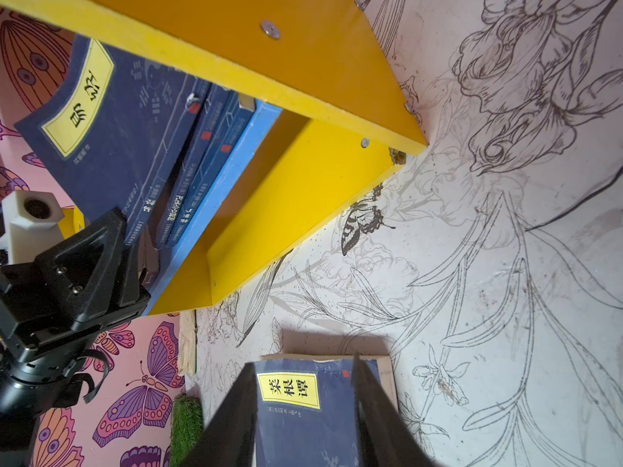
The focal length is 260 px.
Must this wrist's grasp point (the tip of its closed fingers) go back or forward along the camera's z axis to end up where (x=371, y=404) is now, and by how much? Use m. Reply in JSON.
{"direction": "back", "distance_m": 0.022}

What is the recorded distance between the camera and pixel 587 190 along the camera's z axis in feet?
0.476

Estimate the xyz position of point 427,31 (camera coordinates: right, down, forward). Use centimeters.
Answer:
(9.3, -15.2, 21.1)

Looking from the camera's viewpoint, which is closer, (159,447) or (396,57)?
(396,57)

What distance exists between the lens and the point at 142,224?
205mm

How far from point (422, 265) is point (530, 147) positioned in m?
0.099

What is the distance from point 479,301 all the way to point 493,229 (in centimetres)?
4.7

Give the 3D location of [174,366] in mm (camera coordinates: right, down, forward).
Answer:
(-420, 379, 799)

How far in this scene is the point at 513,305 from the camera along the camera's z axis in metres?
0.169

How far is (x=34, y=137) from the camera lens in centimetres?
21.7

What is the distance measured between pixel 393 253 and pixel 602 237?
4.86 inches

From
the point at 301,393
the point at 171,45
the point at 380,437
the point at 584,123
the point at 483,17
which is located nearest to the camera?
the point at 380,437

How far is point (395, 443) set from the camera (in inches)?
2.46

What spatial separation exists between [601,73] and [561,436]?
0.185m

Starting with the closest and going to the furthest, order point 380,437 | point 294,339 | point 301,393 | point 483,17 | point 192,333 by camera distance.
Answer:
point 380,437, point 483,17, point 301,393, point 294,339, point 192,333

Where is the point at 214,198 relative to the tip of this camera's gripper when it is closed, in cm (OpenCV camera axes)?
(-6.8, -7.3, 9.7)

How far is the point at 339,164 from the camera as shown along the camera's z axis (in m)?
0.270

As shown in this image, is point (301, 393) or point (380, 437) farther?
point (301, 393)

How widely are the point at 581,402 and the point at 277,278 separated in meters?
0.301

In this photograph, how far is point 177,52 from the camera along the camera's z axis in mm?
95

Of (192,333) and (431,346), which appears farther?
(192,333)

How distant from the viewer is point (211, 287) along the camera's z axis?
1.821 ft

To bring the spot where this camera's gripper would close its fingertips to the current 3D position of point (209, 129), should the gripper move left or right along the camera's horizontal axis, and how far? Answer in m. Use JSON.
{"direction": "left", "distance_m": 0.056}

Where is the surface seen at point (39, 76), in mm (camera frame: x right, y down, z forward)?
(-418, -226, 383)

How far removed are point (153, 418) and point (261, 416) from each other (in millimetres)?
605

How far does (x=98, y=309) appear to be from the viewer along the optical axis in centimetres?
20.5

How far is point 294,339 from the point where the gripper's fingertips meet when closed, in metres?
0.263
